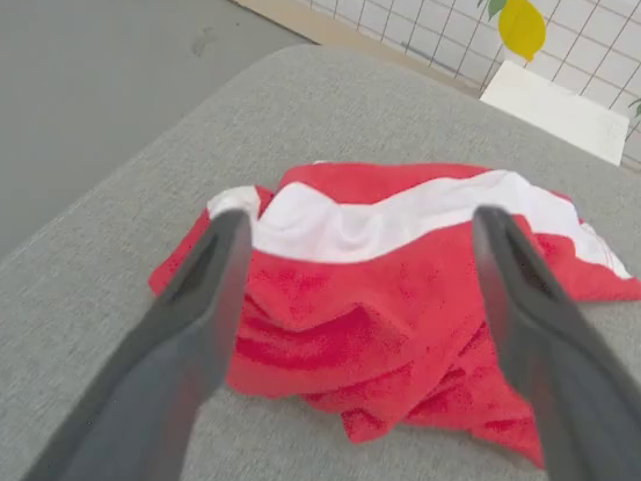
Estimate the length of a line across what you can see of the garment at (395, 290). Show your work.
True size ≈ 12.4 cm
Endpoints: (378, 437), (411, 165)
Size in pixels = √((411 - 378)² + (437 - 165)²) = 274 px
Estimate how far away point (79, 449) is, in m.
0.064
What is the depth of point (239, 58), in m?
1.021
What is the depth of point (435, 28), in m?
0.953
